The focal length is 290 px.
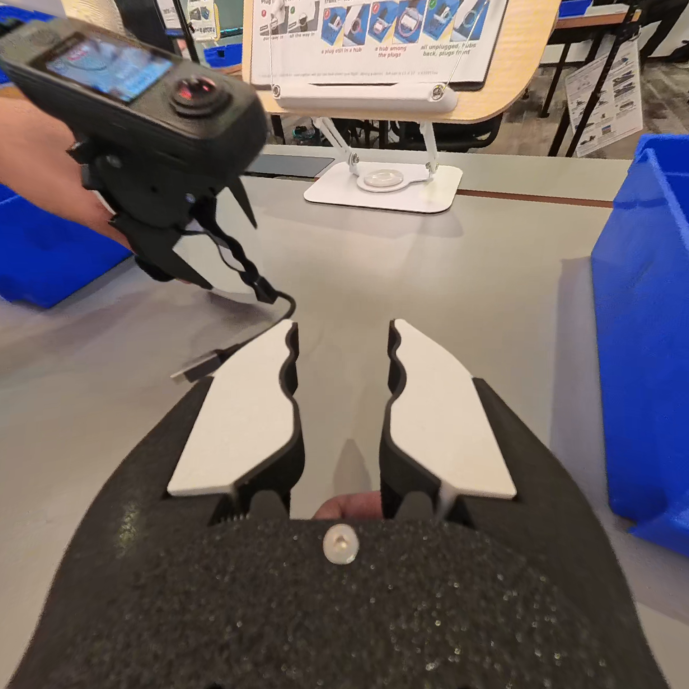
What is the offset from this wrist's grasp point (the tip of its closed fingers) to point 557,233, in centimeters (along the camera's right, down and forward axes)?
(24.8, -11.9, 19.2)

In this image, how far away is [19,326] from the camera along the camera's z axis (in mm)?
306

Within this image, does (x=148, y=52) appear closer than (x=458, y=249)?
Yes

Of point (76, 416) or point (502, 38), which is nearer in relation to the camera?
point (76, 416)

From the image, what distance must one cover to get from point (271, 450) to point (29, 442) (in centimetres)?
26.6

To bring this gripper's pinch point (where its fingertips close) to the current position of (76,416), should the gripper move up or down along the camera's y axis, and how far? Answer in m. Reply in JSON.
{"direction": "down", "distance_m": 0.066}

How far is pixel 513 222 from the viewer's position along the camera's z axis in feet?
1.180

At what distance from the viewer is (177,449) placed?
6.9 cm

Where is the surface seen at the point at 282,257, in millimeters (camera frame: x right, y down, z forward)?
(-76, -105, 352)

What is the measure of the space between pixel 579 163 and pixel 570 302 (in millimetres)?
349

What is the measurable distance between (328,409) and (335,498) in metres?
0.063

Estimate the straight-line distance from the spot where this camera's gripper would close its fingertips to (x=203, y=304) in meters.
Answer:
0.222

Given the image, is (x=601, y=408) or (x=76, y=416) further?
(x=76, y=416)

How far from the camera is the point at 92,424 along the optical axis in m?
0.220

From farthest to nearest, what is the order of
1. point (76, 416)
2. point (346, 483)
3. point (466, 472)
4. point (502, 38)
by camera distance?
1. point (502, 38)
2. point (76, 416)
3. point (346, 483)
4. point (466, 472)

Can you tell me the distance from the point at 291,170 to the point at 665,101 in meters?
4.691

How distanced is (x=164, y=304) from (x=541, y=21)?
1.416 ft

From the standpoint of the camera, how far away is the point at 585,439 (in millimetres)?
183

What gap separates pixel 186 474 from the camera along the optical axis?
0.064 m

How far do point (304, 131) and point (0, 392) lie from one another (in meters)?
3.509

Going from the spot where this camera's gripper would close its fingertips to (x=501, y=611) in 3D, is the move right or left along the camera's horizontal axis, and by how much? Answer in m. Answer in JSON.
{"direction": "right", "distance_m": 0.024}

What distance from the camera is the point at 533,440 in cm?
7.2

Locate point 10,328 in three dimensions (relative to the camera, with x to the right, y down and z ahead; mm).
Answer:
(-351, -17, 304)

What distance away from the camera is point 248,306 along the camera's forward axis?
0.296m

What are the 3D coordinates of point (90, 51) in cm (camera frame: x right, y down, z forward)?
(-10.4, -12.0, 11.8)

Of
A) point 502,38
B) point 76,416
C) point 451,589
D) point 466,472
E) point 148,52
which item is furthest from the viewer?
point 502,38

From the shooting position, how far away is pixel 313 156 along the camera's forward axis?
23.09 inches
